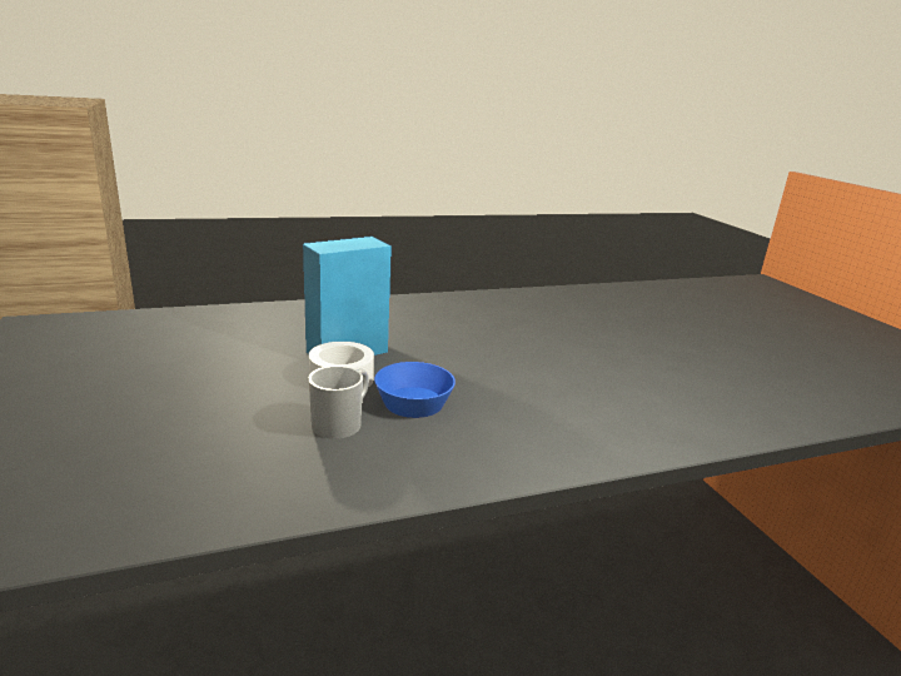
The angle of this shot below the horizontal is 23°.
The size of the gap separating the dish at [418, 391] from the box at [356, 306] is 5 in.
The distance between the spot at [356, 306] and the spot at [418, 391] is 8 in.
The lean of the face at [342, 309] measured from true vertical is 0°.
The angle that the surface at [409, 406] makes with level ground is 69°.
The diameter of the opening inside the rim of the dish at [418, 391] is 5 in.
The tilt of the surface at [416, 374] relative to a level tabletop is 68°.
